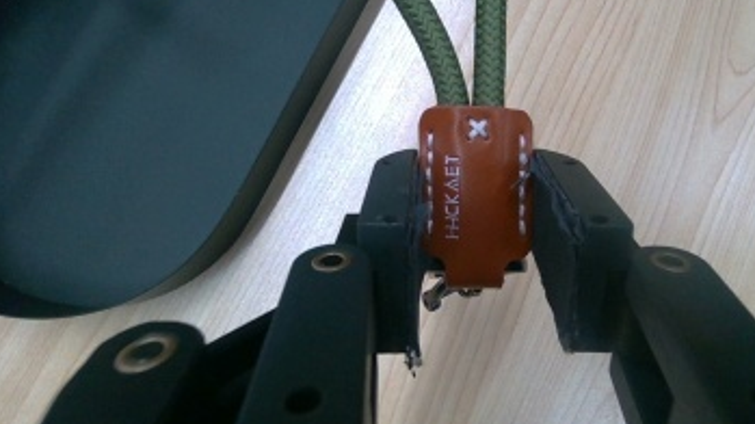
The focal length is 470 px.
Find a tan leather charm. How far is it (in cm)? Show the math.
Position in the image: (474, 137)
Endpoints: (475, 107), (475, 286)
Apparent span = 286 - 107 = 179 px
True span ≈ 4.0 cm
Distance = focal length · true span / apparent span = 470 · 4.0 / 179 = 10.5 cm
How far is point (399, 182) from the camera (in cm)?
9.6
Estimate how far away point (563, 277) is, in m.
0.086
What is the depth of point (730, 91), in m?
0.233
